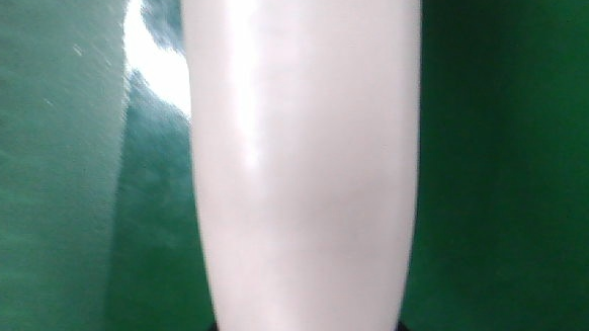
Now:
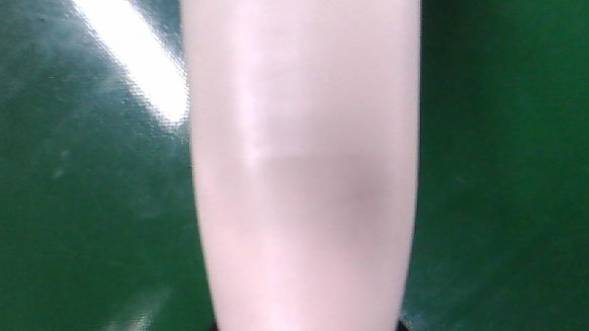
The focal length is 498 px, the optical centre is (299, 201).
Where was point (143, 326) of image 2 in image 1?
out of view
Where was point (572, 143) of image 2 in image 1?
[582, 254]
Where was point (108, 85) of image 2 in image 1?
hidden
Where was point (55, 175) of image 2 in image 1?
hidden
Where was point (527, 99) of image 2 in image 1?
[549, 221]
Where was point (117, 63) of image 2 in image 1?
hidden
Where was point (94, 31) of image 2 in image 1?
hidden
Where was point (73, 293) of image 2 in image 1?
hidden
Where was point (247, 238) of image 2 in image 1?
moved
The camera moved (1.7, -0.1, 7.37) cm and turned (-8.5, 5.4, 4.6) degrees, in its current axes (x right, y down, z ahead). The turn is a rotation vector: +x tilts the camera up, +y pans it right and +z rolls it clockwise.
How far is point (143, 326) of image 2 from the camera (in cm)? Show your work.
In image 1: out of view, so can't triangulate
Estimated depth ≈ 17.8 cm
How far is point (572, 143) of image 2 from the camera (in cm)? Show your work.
In image 1: (582, 254)
Lens distortion: small
Without the rotation = (582, 254) rotated by (8.5, -5.4, -4.6) degrees = (523, 159)
Parallax in x = 523 - 572 = -49 px
Pixels from centre = 523 - 299 = 224 px
Depth = (focal length * move right - pixels from centre * move ahead) / parallax = (498 * 1.7 - 224 * 7.37) / (-49) = (846.6 - 1650.88) / (-49) = -804.28 / (-49) = 16.4 cm
